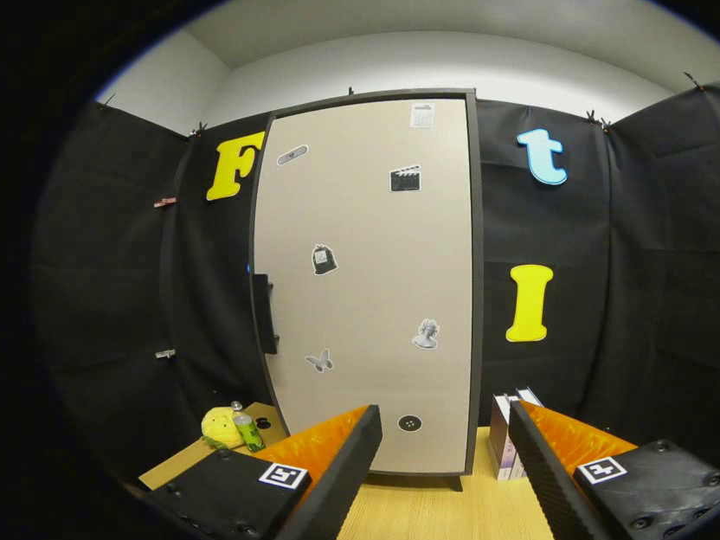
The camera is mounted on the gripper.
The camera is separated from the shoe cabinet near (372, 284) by 42.6 cm.
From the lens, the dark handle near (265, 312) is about 47.1 cm away.
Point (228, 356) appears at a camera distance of 106.4 cm.
